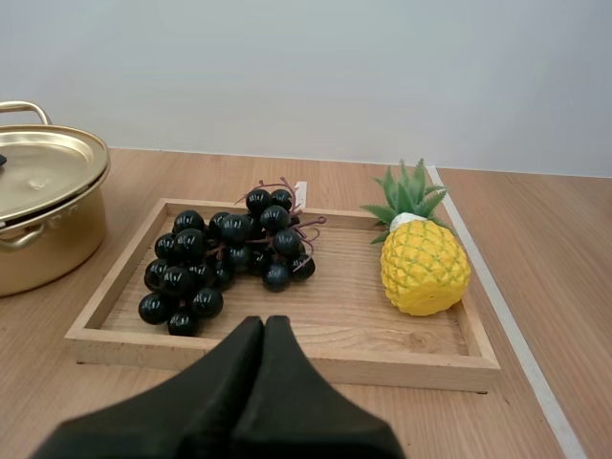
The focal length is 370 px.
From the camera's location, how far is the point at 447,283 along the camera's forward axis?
0.232m

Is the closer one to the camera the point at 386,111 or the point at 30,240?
the point at 30,240

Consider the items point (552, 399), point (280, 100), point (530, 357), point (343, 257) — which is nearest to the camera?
point (552, 399)

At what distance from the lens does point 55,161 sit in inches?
11.71

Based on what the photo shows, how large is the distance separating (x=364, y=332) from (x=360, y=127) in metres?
0.280

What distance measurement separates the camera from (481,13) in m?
0.374

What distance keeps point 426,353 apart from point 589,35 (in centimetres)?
38.5

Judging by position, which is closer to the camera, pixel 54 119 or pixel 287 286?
pixel 287 286

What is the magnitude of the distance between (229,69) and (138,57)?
10.2 cm

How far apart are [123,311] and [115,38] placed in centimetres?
31.2

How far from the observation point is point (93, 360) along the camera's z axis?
232 millimetres

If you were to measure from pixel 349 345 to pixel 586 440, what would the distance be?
14.2 cm

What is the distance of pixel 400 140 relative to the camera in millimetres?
460

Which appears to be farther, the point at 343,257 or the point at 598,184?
the point at 598,184

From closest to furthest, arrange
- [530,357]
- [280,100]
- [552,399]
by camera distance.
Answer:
[552,399], [530,357], [280,100]

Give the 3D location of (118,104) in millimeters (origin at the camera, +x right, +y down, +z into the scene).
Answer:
(-230, -154, 445)

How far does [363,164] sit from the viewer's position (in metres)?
0.474

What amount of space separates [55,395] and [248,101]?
13.49 inches

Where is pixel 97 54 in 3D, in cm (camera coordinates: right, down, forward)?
(-23.6, -19.8, 41.0)

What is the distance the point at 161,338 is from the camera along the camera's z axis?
0.731ft

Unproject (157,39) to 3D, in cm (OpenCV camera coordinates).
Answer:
(-16.4, -20.8, 39.9)

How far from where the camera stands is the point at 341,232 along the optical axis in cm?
34.1

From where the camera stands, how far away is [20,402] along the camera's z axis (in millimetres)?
211
